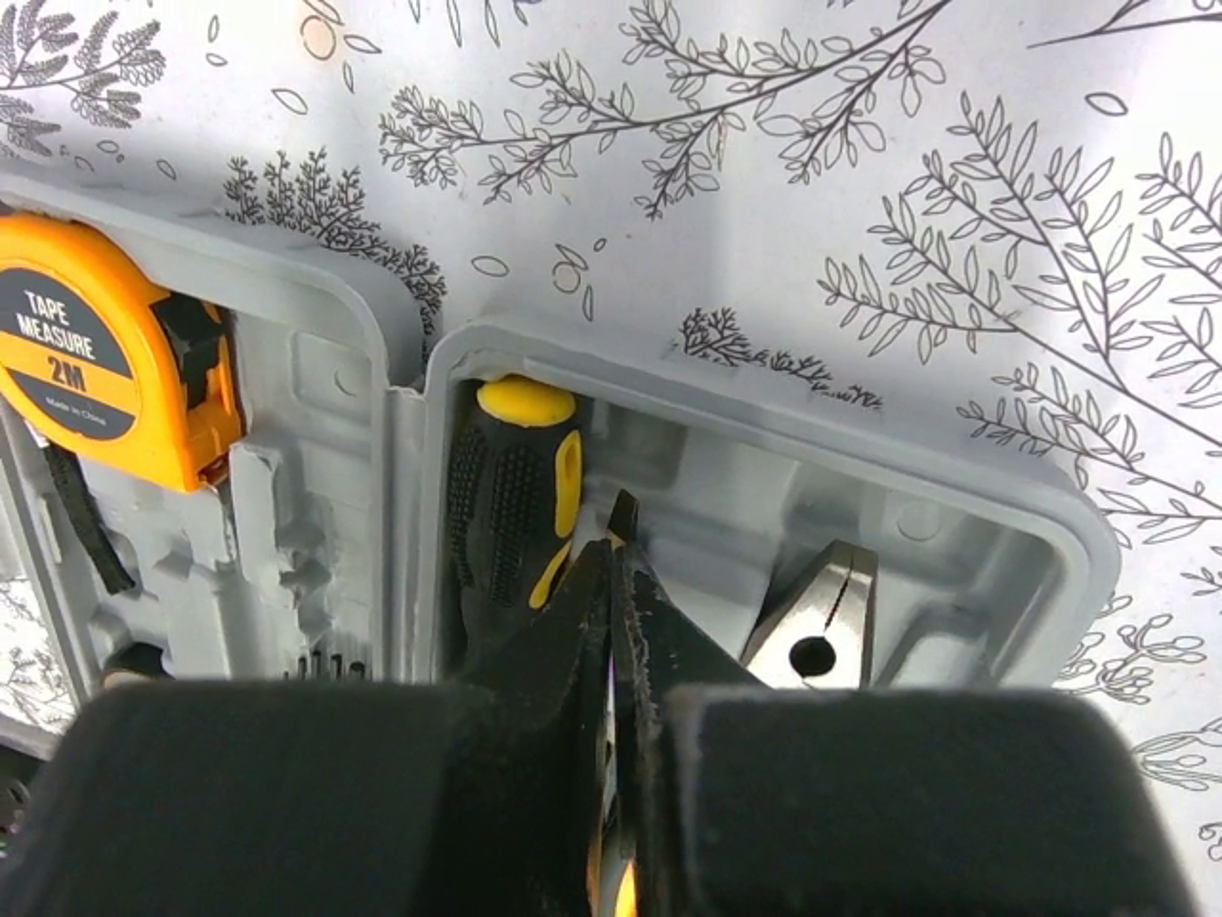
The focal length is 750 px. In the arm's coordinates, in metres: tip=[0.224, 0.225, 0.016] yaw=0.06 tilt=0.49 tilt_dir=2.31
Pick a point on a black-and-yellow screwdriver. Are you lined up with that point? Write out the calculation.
Black-and-yellow screwdriver: pixel (516, 459)
Going straight down, the gripper lands at: (635, 524)
Error right in the picture ≈ -0.018 m
Error up in the picture ≈ 0.022 m
Picture right, in the arm's axes = (cos(yaw), sin(yaw)) = (cos(0.06), sin(0.06)) = (0.998, 0.060)
Picture up, in the arm's axes = (-sin(yaw), cos(yaw)) = (-0.060, 0.998)
Move = error right · picture right + error up · picture up = -0.018 · (0.998, 0.060) + 0.022 · (-0.060, 0.998) = (-0.019, 0.021) m
Target = tip + move = (0.224, 0.225) + (-0.019, 0.021) = (0.205, 0.246) m
Distance to move = √((-0.019)² + 0.021²) = 0.028 m
Lined up (within 0.02 m)? 0.028 ≥ 0.02, so no
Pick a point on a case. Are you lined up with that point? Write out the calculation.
Case: pixel (316, 549)
Going straight down, the gripper lands at: (635, 524)
Error right in the picture ≈ -0.082 m
Error up in the picture ≈ -0.020 m
Picture right, in the arm's axes = (cos(yaw), sin(yaw)) = (cos(0.06), sin(0.06)) = (0.998, 0.060)
Picture up, in the arm's axes = (-sin(yaw), cos(yaw)) = (-0.060, 0.998)
Move = error right · picture right + error up · picture up = -0.082 · (0.998, 0.060) + (-0.020) · (-0.060, 0.998) = (-0.081, -0.025) m
Target = tip + move = (0.224, 0.225) + (-0.081, -0.025) = (0.143, 0.200) m
Distance to move = √((-0.081)² + (-0.025)²) = 0.085 m
Lined up (within 0.02 m)? 0.085 ≥ 0.02, so no
